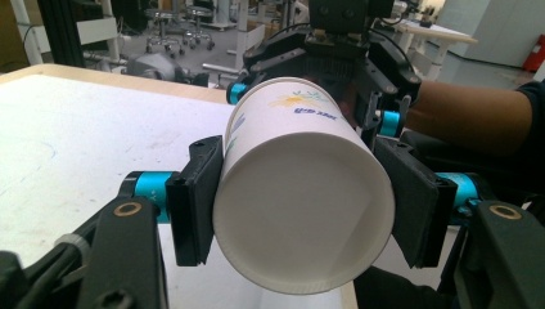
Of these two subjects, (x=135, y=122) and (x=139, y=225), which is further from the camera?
(x=135, y=122)

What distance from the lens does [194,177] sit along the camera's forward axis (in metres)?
0.074

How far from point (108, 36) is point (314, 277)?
2.741 meters

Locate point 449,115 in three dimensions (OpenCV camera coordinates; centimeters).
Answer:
(19.1, -4.2, 30.0)

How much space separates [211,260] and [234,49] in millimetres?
3664

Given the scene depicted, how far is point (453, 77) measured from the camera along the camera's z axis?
3.675 meters

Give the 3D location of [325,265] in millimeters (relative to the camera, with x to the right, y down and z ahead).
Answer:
(16, 34, 84)

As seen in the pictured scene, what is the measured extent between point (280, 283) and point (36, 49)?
230.6cm

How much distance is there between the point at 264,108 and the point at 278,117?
1.5cm

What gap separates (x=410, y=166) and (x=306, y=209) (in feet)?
0.105

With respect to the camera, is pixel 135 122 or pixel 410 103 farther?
pixel 135 122

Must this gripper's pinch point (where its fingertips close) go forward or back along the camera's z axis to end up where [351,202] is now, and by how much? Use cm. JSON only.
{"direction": "back", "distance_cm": 3.6}

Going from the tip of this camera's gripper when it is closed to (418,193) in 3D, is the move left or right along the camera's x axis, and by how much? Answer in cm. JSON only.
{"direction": "right", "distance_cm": 2.9}

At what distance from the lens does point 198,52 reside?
3199 mm

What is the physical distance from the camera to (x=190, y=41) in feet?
11.355

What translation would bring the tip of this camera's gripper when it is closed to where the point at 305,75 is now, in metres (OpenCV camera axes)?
(0.016, -0.069, 0.104)

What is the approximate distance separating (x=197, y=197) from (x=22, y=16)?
230.8 centimetres

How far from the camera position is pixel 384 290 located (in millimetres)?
335

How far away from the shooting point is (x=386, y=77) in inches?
7.37

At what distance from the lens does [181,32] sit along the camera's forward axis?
3797 millimetres

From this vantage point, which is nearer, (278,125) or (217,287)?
(278,125)

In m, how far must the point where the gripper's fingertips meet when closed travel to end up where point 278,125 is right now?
0.038

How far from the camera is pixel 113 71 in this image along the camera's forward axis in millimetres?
2133

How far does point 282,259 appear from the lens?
0.271ft

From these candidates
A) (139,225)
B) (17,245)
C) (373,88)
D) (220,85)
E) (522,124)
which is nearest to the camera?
(139,225)

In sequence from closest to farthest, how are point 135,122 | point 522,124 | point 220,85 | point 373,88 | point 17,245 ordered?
point 373,88 → point 17,245 → point 522,124 → point 135,122 → point 220,85

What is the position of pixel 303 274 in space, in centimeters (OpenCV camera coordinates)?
(1.0, 3.7, 8.5)
